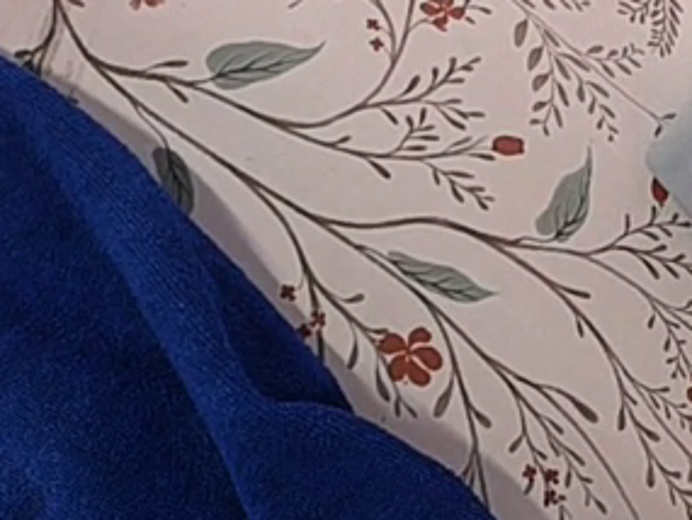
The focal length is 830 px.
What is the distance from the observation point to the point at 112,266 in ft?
0.634

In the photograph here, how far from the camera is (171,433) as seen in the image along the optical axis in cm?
18.4

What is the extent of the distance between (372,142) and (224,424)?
0.088m

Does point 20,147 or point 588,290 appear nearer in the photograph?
point 20,147

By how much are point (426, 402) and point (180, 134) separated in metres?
0.094

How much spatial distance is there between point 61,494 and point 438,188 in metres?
0.124

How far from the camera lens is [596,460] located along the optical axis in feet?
0.686

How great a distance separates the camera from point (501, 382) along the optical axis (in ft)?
0.690

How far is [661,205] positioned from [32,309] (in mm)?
179

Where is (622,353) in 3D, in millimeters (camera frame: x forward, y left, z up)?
(220, -77, -25)

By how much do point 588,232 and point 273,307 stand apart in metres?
0.093

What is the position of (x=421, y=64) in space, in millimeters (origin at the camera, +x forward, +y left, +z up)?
(234, -21, 56)

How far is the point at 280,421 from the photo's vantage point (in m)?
0.181

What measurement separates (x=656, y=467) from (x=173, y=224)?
0.143 meters

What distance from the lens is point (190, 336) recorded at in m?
0.184

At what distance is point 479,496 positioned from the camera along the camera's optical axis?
0.200 metres

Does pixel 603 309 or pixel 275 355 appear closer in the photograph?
pixel 275 355

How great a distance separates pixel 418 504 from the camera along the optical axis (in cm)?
18.4

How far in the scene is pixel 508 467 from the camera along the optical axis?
8.02 inches

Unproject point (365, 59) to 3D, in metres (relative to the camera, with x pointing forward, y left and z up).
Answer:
(0.231, -0.005, 0.057)

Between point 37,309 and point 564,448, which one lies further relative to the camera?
point 564,448
